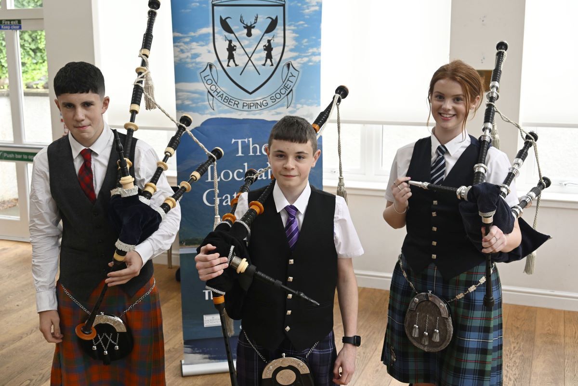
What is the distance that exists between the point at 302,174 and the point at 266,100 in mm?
1155

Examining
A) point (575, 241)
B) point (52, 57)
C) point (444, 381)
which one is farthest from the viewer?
point (52, 57)

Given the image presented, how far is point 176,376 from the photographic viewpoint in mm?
2898

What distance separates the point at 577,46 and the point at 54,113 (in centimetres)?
361

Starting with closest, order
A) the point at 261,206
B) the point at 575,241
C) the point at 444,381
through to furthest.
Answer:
the point at 261,206 < the point at 444,381 < the point at 575,241

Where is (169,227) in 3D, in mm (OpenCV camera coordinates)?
(-410, 117, 2006)

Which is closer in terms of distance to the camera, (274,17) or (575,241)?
(274,17)

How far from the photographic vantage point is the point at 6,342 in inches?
128

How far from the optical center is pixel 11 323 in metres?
3.49

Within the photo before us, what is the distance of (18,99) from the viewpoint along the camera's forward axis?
4.79 m

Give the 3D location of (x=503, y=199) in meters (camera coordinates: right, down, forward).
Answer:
(0.64, 0.02, 1.75)

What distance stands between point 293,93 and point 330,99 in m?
1.28

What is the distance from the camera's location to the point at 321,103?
4.04 metres

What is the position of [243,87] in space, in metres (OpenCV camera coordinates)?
(-0.21, -0.49, 2.72)

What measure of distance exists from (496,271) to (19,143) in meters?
4.14

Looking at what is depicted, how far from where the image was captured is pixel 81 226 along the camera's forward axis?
1.90 meters

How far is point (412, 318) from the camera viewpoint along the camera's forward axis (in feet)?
6.54

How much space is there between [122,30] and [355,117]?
183 cm

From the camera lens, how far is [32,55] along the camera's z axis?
4.74 meters

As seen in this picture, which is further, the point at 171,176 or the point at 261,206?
the point at 171,176

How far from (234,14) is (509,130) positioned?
185 cm

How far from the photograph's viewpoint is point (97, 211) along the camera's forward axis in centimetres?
188

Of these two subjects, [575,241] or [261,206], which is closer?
[261,206]
